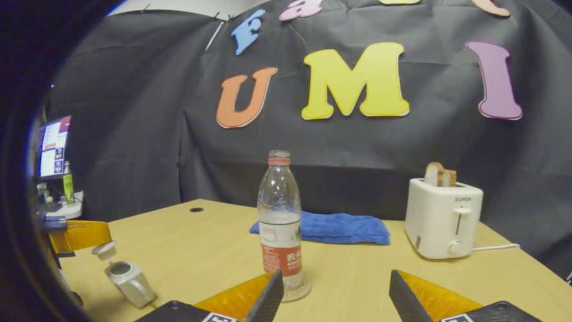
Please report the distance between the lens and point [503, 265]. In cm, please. 19.3 centimetres
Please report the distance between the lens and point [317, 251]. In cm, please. 38.9 centimetres
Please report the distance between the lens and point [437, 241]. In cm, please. 29.4 centimetres
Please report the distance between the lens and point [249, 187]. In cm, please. 88.0 centimetres
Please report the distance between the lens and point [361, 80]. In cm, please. 65.3 centimetres
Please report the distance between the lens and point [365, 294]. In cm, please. 22.3 centimetres
